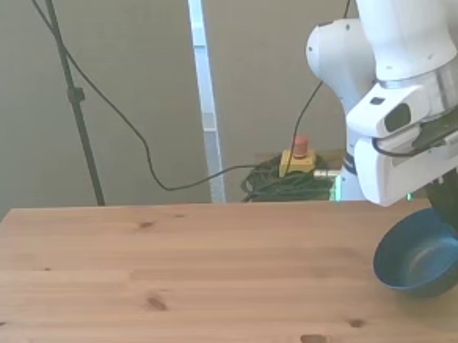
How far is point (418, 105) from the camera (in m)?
0.628
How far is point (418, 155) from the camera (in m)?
0.672
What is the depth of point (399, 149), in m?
0.663
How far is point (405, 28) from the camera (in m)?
0.595
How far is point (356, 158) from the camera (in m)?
0.671
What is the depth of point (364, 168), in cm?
66.1
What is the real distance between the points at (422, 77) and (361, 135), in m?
0.084
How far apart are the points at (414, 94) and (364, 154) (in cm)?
7.9
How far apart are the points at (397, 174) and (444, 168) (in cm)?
6.2
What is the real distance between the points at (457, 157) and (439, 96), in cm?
9.2
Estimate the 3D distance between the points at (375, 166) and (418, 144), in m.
0.060
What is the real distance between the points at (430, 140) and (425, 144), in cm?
0.7
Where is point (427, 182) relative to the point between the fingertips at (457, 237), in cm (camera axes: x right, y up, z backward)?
-5.0, 6.2, 5.5
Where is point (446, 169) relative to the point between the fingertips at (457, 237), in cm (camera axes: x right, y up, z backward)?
-3.0, 7.5, 6.3
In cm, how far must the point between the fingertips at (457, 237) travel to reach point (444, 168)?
10.6
